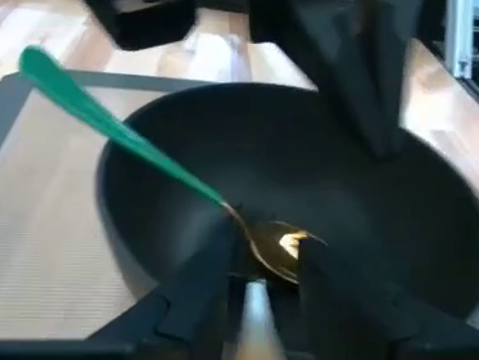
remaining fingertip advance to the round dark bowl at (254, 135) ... 0.113 m
